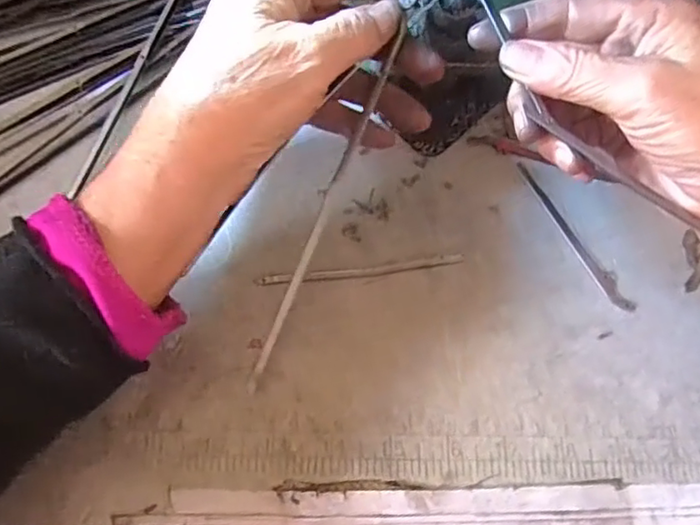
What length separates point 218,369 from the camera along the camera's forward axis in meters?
0.27

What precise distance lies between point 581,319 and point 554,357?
0.02 meters

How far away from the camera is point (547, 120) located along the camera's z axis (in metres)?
0.25

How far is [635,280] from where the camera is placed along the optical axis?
0.30 meters

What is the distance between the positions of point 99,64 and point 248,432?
0.687ft

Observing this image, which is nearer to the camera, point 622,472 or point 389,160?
point 622,472

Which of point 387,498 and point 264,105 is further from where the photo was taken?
point 387,498

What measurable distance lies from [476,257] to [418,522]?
12.2cm

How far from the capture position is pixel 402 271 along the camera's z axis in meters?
0.29

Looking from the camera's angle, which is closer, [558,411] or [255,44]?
[255,44]

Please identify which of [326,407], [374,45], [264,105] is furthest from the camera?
[326,407]

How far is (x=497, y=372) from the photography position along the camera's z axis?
0.909ft

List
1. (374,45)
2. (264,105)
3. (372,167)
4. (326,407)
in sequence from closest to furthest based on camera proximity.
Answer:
(264,105), (374,45), (326,407), (372,167)

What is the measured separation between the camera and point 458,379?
275 millimetres

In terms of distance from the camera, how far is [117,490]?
0.831ft

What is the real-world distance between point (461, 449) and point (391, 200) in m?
0.12

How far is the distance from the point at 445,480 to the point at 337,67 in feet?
0.57

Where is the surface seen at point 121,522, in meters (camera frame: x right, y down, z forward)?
(-0.094, 0.107, 0.250)

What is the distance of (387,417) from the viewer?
269 millimetres

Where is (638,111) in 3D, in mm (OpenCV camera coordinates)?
(106, -55, 223)

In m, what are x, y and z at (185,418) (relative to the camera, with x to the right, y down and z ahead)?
(-0.071, 0.068, 0.263)

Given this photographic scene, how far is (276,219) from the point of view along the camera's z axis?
11.64 inches

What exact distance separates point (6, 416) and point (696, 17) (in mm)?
278
